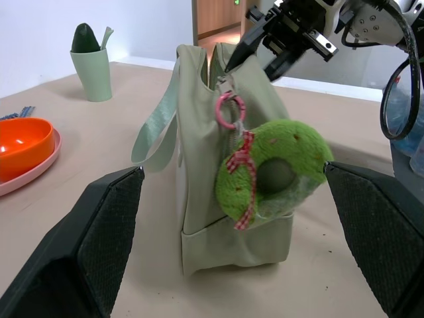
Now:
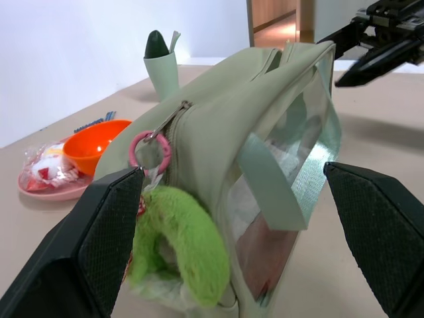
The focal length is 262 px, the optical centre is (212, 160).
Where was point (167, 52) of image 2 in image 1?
[98, 48]
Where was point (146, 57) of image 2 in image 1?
[73, 51]
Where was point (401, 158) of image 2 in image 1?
hidden
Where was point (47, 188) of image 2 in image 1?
out of view
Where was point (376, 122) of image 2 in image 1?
hidden
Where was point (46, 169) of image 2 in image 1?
out of view
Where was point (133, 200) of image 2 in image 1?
on the gripper
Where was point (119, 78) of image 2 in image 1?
[43, 70]
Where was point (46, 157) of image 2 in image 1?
out of view
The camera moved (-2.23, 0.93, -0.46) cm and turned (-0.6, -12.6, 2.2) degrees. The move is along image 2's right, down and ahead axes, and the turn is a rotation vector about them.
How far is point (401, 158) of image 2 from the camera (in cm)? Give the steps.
Same point in image 1: hidden, so can't triangulate
Depth ≈ 31.1 cm
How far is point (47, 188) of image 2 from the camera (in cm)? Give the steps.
Same point in image 1: out of view, so can't triangulate
Depth ≈ 36.6 cm
